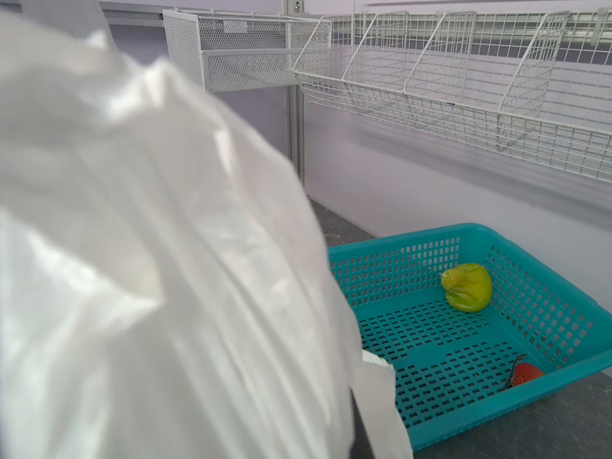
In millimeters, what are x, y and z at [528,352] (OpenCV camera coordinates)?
(314, 163, 433)

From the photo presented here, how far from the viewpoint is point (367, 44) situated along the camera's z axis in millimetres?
587

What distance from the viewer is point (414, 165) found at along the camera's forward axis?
1.964 feet

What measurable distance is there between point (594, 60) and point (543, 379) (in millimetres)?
347

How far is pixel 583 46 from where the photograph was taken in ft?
1.130

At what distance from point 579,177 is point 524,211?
0.275ft

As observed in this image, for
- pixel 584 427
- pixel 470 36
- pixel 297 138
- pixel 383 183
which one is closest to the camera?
pixel 584 427

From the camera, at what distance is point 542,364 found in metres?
0.414

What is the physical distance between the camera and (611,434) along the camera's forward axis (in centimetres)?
34.6

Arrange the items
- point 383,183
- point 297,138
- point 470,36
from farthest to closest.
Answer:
point 297,138 > point 383,183 > point 470,36

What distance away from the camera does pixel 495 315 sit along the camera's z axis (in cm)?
48.3

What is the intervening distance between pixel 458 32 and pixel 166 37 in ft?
1.582

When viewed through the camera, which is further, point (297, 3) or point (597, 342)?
point (297, 3)

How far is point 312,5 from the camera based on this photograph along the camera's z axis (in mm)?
676

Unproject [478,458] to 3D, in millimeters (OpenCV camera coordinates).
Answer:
(185, 229, 334)

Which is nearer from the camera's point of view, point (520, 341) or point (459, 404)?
point (459, 404)

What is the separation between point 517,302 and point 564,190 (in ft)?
0.537

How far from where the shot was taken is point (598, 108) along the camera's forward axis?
0.359 metres

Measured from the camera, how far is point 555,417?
1.196 feet

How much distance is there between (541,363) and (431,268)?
188 millimetres

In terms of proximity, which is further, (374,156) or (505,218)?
(374,156)

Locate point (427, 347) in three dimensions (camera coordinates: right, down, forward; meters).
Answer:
(0.175, 0.157, 0.449)

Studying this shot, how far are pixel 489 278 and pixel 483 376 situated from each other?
0.460 feet
